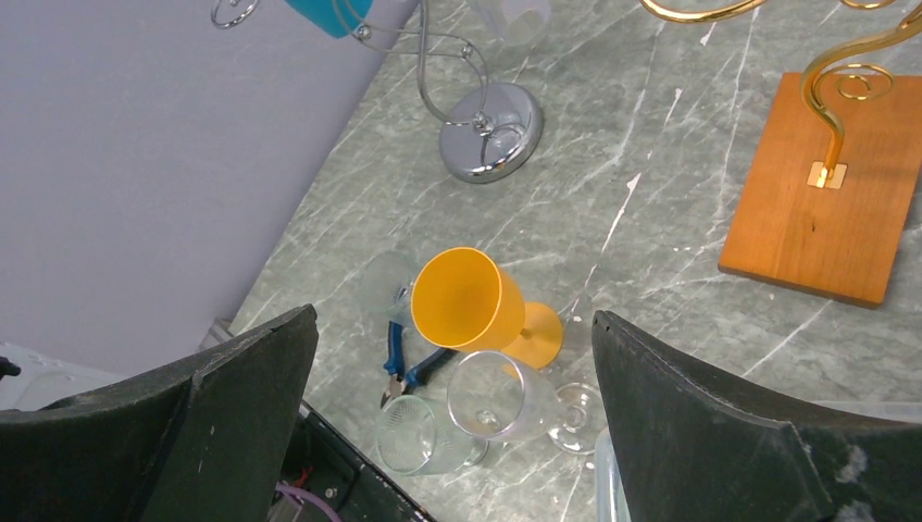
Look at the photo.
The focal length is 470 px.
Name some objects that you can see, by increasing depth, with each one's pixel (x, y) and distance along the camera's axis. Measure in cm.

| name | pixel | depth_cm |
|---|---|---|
| clear drinking glass | [493, 396] | 29.8 |
| yellow plastic goblet | [462, 300] | 43.6 |
| clear drinking glass | [468, 446] | 44.9 |
| blue handled pliers | [399, 383] | 55.2 |
| clear drinking glass | [386, 282] | 63.8 |

